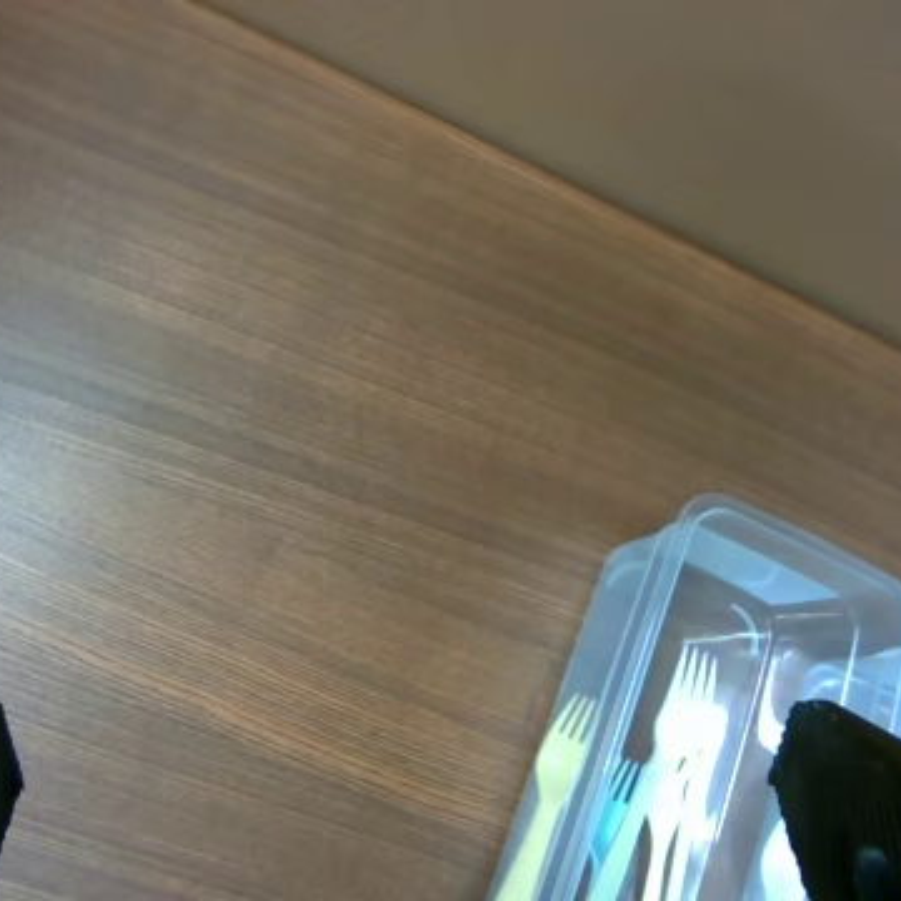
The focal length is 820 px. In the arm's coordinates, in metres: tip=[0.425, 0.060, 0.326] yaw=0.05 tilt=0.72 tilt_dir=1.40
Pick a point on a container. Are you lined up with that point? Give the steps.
Container: pixel (729, 591)
Going straight down, the gripper lands at: (274, 674)
Offset right in the picture ~ 0.259 m
Offset up in the picture ~ 0.047 m
Picture right, in the arm's axes = (cos(yaw), sin(yaw)) = (cos(0.05), sin(0.05)) = (0.999, 0.050)
Picture up, in the arm's axes = (-sin(yaw), cos(yaw)) = (-0.050, 0.999)
Move = offset right * picture right + offset up * picture up = 0.259 * (0.999, 0.050) + 0.047 * (-0.050, 0.999) = (0.256, 0.060) m
New position = tip + move = (0.425, 0.060) + (0.256, 0.060) = (0.681, 0.120) m
Distance to move = sqrt(0.256**2 + 0.060**2) = 0.263 m
Lined up (within 0.02 m)? 0.263 >= 0.02, so no
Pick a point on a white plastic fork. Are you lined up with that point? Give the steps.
White plastic fork: pixel (561, 754)
Going straight down, the gripper lands at: (274, 674)
Offset right in the picture ~ 0.154 m
Offset up in the picture ~ -0.041 m
Picture right, in the arm's axes = (cos(yaw), sin(yaw)) = (cos(0.05), sin(0.05)) = (0.999, 0.050)
Picture up, in the arm's axes = (-sin(yaw), cos(yaw)) = (-0.050, 0.999)
Move = offset right * picture right + offset up * picture up = 0.154 * (0.999, 0.050) + (-0.041) * (-0.050, 0.999) = (0.156, -0.033) m
New position = tip + move = (0.425, 0.060) + (0.156, -0.033) = (0.581, 0.027) m
Distance to move = sqrt(0.156**2 + (-0.033)**2) = 0.159 m
Lined up (within 0.02 m)? 0.159 >= 0.02, so no
